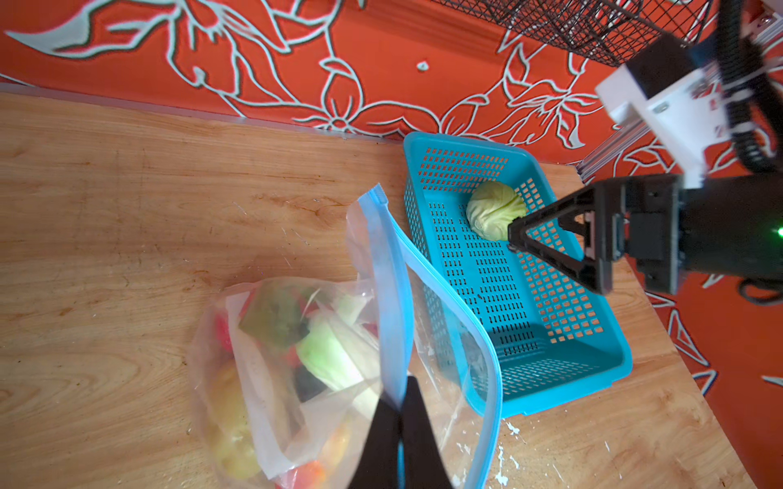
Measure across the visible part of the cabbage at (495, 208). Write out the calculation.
True span ≈ 9.0 cm
Opposite edges: (477, 233), (511, 188)
Span in pixels = √((511 − 477)² + (233 − 188)²) = 56 px
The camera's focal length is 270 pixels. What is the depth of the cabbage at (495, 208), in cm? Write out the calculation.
Depth = focal length × true span / span in pixels = 270 × 9.0 / 56 = 43.4 cm
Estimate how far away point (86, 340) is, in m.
0.266
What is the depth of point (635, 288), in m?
0.597
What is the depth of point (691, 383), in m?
0.524
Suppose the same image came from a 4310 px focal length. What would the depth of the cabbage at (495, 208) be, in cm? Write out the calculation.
Depth = focal length × true span / span in pixels = 4310 × 9.0 / 56 = 692.7 cm
